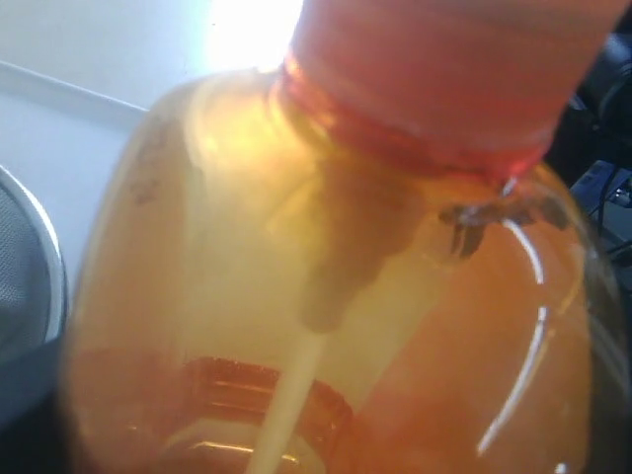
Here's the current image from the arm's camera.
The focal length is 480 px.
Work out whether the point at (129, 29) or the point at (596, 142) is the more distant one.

The farther one is the point at (129, 29).

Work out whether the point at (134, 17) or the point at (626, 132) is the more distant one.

The farther one is the point at (134, 17).

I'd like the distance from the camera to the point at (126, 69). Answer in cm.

Estimated at 42.2cm.

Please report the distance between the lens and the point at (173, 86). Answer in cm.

It's roughly 42.7cm from the lens.

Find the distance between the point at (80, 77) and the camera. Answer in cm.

That's 39.5cm.

